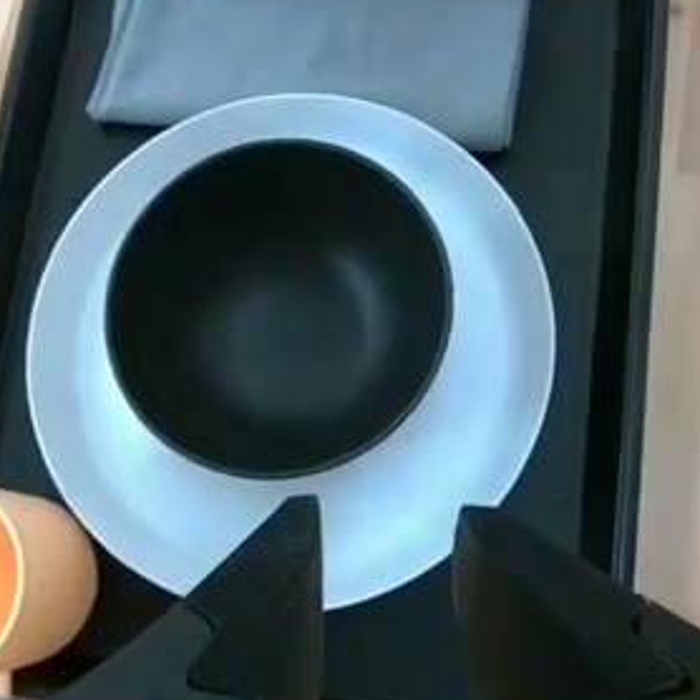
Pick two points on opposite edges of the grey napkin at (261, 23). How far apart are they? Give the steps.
Physical size ≈ 23.3 cm
Opposite edges: (116, 12), (523, 43)
Size in the image = √((523 - 116)² + (43 - 12)²) = 408 px
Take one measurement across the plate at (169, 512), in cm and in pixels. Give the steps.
Physical size ≈ 26.4 cm
Opposite edges: (32, 323), (553, 373)
Size in the image = √((553 - 32)² + (373 - 323)²) = 523 px
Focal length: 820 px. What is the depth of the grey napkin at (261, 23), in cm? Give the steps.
Distance from the camera = focal length × physical size / size in the image = 820 × 23.3 / 408 = 46.8 cm
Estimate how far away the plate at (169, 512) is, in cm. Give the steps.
Distance from the camera = focal length × physical size / size in the image = 820 × 26.4 / 523 = 41.4 cm
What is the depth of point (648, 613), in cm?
7.3
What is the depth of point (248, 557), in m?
0.086
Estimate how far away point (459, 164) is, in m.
0.414
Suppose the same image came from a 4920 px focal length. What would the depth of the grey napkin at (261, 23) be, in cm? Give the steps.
Distance from the camera = focal length × physical size / size in the image = 4920 × 23.3 / 408 = 281.0 cm
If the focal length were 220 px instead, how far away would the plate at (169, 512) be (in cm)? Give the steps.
Distance from the camera = focal length × physical size / size in the image = 220 × 26.4 / 523 = 11.1 cm
